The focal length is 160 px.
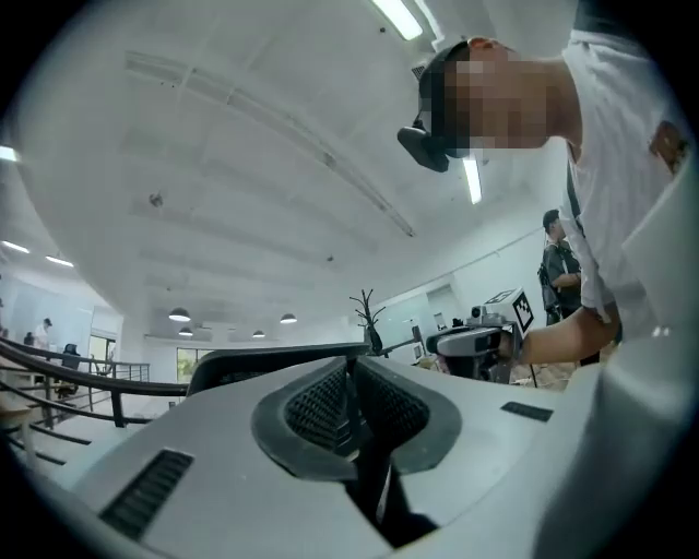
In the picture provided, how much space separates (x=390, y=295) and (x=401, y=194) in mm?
2914

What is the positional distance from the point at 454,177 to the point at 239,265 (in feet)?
19.402

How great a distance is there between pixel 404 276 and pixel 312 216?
10.029 ft

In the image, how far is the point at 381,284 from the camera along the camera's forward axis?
5.193 m

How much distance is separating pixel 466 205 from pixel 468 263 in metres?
1.601

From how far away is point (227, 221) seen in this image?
2.932 m

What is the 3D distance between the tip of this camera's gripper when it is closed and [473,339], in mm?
156

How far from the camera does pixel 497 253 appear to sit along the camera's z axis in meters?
3.223

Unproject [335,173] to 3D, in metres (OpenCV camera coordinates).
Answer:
(-0.229, -1.722, 2.411)

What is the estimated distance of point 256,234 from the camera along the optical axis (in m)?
3.525

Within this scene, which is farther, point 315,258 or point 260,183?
point 315,258

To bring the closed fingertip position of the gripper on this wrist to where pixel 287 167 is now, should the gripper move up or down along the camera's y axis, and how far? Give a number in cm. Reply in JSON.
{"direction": "up", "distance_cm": 188.7}

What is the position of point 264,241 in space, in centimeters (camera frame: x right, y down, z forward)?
(-214.2, -93.2, 384.0)

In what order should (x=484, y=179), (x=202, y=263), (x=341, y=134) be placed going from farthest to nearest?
(x=202, y=263), (x=484, y=179), (x=341, y=134)

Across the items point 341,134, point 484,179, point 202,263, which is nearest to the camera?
point 341,134

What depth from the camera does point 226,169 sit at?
6.565 ft

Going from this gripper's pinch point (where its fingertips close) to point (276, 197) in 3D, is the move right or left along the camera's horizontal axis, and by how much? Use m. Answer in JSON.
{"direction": "left", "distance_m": 1.396}

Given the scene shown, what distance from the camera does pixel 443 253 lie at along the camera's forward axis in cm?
407.8

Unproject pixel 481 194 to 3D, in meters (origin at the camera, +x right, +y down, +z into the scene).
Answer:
(2.598, -1.666, 2.554)

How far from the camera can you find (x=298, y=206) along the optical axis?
3145 mm

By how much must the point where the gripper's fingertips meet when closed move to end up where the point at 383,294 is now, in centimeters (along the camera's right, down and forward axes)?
(106.6, 44.0, 502.5)

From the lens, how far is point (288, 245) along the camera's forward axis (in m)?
4.196

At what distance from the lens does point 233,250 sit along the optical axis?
12.184 ft

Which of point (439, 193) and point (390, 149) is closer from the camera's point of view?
point (390, 149)

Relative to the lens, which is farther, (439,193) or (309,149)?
(439,193)

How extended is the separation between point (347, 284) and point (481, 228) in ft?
14.727

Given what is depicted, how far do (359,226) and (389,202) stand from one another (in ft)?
3.334
